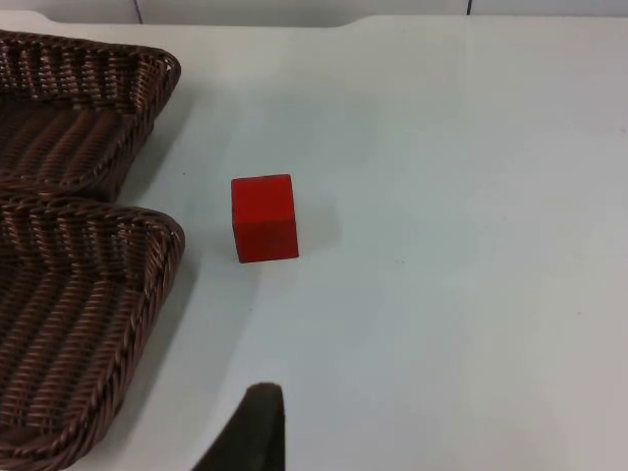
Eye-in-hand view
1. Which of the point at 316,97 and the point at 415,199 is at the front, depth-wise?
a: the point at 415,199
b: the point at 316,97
a
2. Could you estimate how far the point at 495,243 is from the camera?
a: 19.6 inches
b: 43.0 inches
a
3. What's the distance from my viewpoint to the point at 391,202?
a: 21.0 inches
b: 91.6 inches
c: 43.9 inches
a
